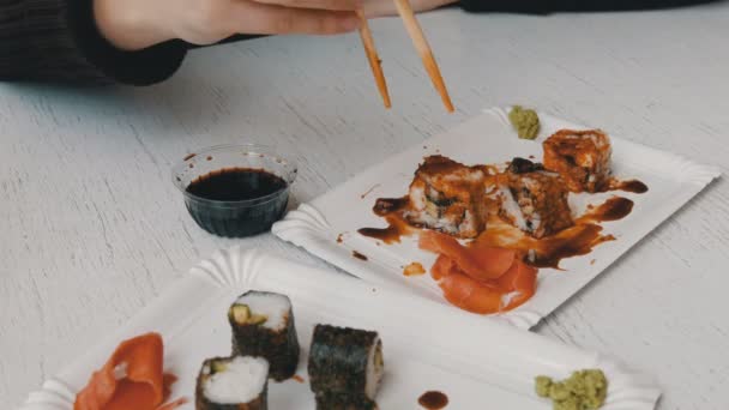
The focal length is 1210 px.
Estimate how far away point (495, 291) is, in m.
0.560
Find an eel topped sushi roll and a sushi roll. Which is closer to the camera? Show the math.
Eel topped sushi roll: at (532, 198), depth ≈ 60.5 cm
Sushi roll: at (265, 331), depth ≈ 50.5 cm
Depths: 50.5 < 60.5
Answer: sushi roll
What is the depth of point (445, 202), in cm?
61.1
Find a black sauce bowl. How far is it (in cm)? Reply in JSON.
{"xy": [235, 209], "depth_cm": 59.7}
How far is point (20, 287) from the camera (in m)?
0.573
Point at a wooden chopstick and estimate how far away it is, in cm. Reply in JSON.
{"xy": [373, 59], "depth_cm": 60.2}
